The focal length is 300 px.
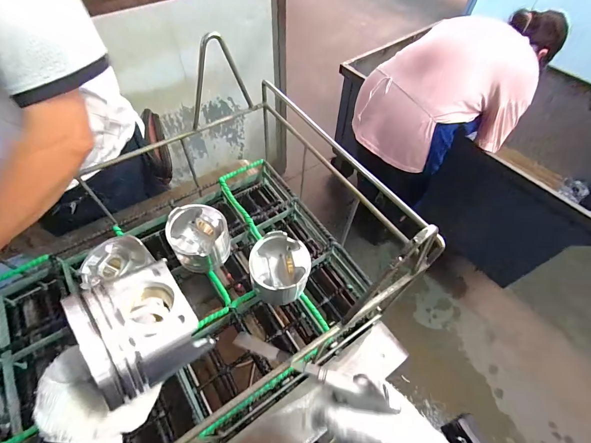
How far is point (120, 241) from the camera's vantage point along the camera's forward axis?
1.862 ft

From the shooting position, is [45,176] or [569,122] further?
[569,122]

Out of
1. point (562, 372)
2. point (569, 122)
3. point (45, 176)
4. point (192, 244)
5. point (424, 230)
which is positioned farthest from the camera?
point (569, 122)

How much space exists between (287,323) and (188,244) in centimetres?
27.6

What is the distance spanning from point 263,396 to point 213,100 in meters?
1.074

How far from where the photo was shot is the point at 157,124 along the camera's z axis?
2.564 ft

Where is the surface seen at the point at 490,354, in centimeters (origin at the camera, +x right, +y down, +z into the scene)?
(83.4, 56.9, 126.7)

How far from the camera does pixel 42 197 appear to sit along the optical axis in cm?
44.5

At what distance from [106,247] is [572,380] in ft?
5.677

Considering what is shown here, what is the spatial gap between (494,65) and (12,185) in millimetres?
1094

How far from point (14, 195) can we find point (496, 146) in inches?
48.86

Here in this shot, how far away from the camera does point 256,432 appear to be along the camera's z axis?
1.711 feet

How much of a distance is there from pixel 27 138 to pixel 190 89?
0.812 m

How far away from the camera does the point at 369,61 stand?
135.0 cm

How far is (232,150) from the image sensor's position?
1.445 meters

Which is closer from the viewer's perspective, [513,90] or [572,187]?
[513,90]

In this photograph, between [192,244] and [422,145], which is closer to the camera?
[192,244]

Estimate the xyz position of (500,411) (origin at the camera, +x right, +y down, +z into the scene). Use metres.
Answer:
(0.797, 0.738, 1.155)

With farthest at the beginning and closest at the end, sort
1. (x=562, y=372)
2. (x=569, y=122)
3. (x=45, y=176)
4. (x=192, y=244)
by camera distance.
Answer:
1. (x=569, y=122)
2. (x=562, y=372)
3. (x=192, y=244)
4. (x=45, y=176)

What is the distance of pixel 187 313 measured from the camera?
0.913ft

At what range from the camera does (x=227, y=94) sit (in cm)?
122.6

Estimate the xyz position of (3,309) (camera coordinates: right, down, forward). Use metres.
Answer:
(-0.600, 0.180, 0.609)

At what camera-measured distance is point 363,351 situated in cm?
59.8
